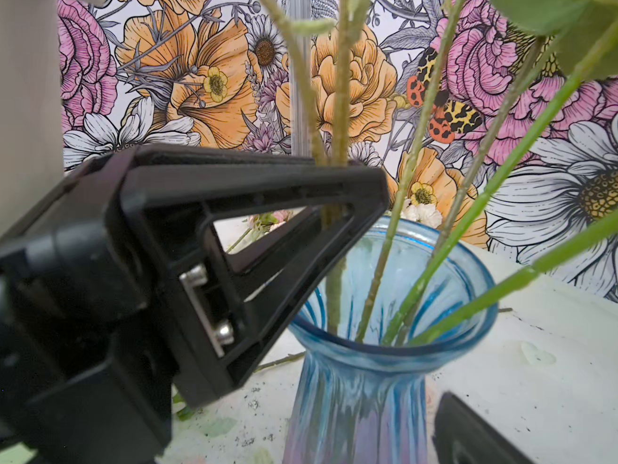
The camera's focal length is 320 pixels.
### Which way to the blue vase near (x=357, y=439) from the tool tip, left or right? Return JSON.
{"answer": "right"}

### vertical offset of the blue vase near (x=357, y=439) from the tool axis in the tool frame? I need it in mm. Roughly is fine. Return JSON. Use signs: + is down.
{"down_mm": 65}

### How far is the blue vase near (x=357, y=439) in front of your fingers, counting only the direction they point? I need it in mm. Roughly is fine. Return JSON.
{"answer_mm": 32}

